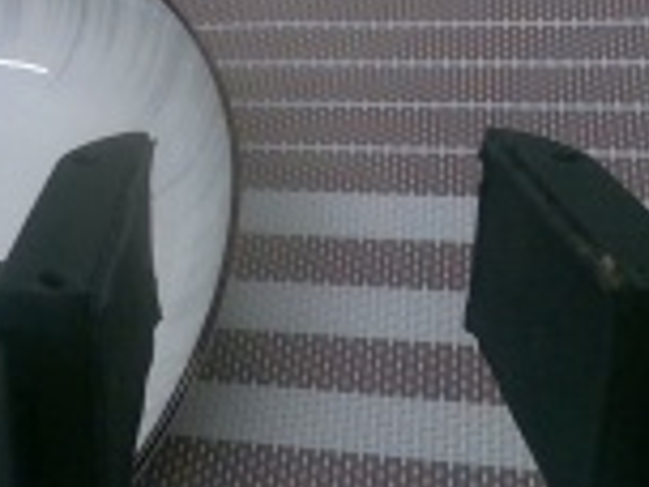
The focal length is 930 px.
Tell me how far into the scene the spot at pixel x=254, y=70 sits, measured from the camera. [mm] -> roughly 233 millimeters
Please compute the straight-line distance between the spot at pixel x=629, y=429 and the spot at pixel x=57, y=378. [mm] -> roughly 45 millimeters
What depth does the camera see the spot at pixel x=467, y=395 at (mm)? -> roughly 185 millimeters
Tell me if the spot at pixel x=625, y=220 is nearer to the camera than 100 millimeters. True or false? -> true
What's the distance to the spot at pixel x=441, y=177 from the camera position (mm)? -> roughly 211 millimeters
The spot at pixel x=57, y=378 vs the spot at pixel x=330, y=275: is the first one farther from the camera? True or false? -> false
How far from the spot at pixel x=467, y=395 is the spot at pixel x=330, y=275 (mm)? -> roughly 37 millimeters
distance camera the spot at pixel x=629, y=429
[mm] -> roughly 78 millimeters
